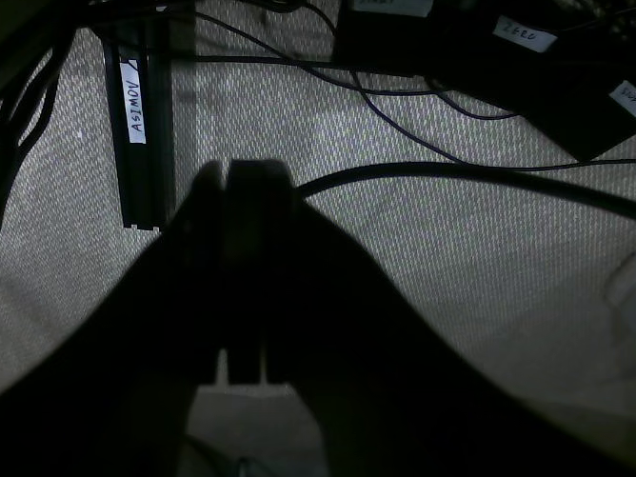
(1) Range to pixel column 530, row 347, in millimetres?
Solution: Pixel column 530, row 347 sits about 846 millimetres away.
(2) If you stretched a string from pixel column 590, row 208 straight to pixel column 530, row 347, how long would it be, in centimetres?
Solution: Around 26.8 centimetres, point to point.
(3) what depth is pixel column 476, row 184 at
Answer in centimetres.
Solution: Roughly 65.9 centimetres from the viewpoint.
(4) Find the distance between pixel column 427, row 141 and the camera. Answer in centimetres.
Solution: Pixel column 427, row 141 sits about 63.2 centimetres away.
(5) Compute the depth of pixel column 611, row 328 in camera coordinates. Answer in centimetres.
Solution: It's roughly 82.0 centimetres from the lens.
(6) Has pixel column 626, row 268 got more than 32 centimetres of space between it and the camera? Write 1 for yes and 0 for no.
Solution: 1
